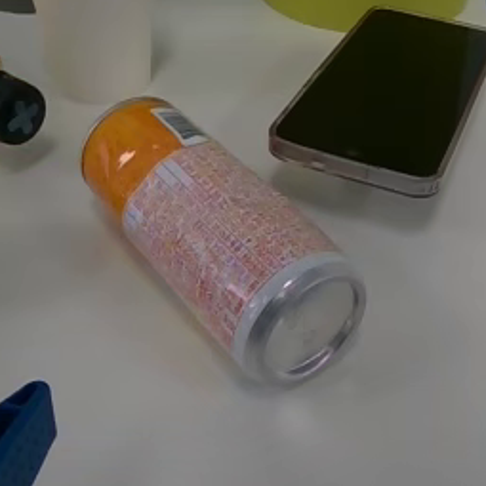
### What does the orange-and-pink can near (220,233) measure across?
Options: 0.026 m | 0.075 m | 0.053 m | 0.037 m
0.053 m

